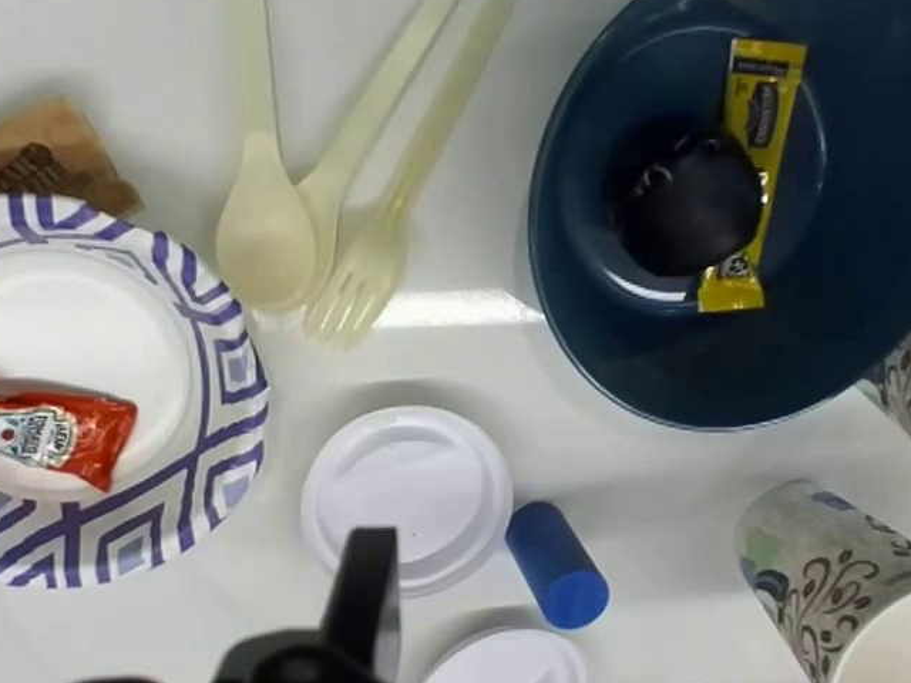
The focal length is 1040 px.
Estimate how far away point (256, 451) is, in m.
0.395
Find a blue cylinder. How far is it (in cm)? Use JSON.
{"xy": [553, 561], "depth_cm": 43.6}
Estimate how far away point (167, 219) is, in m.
0.391
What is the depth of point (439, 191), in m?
0.414
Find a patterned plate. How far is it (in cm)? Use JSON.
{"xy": [219, 339], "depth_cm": 38.0}
